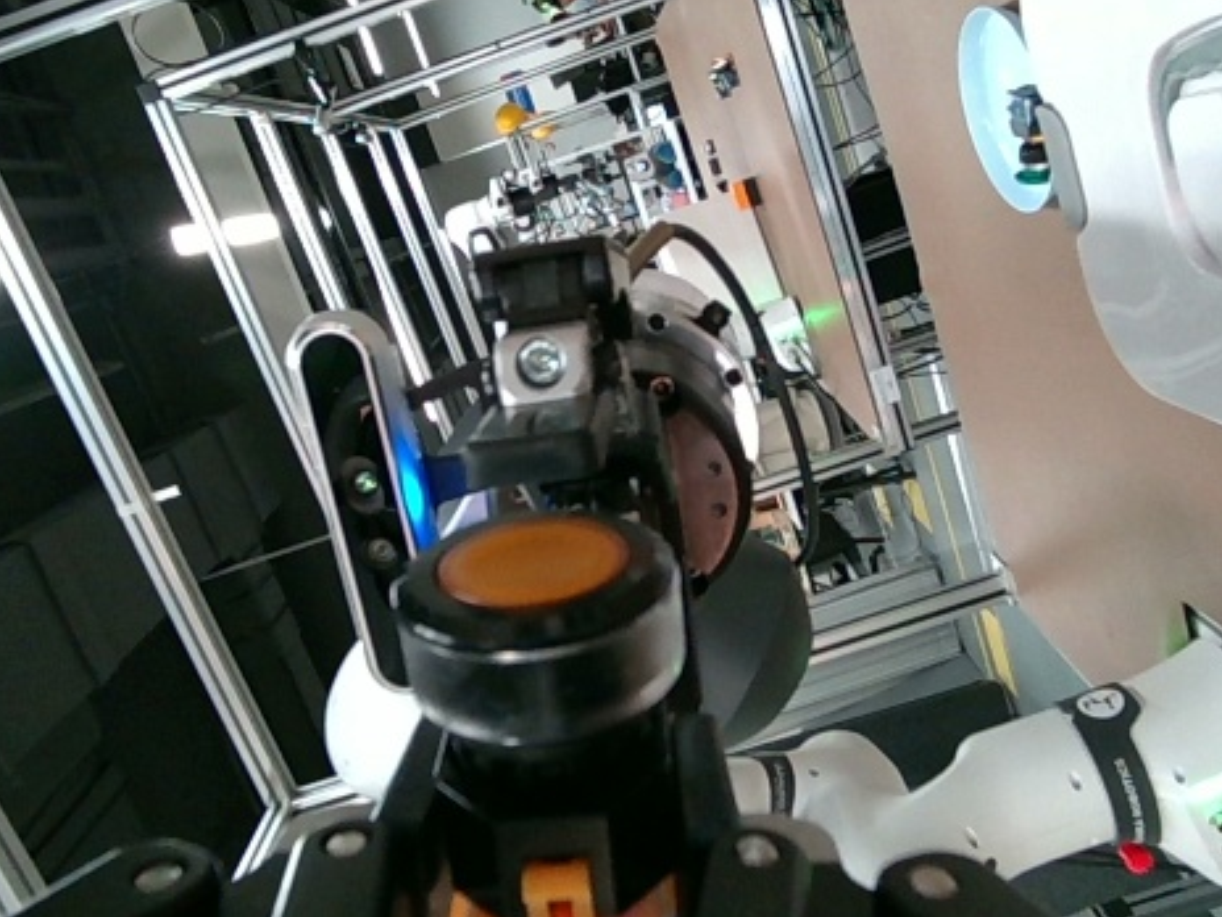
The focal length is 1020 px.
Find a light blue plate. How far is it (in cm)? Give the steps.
Pixel: (994, 64)
Edges: (987, 10), (1015, 205)
Size in the image = sqrt((1015 - 987)^2 + (205 - 10)^2) = 197 px
Real size ≈ 17.3 cm
Depth = focal length * real size / size in the image = 1020 * 17.3 / 197 = 89.6 cm
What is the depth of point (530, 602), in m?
0.123
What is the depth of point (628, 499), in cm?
27.8
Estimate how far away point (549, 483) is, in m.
0.250
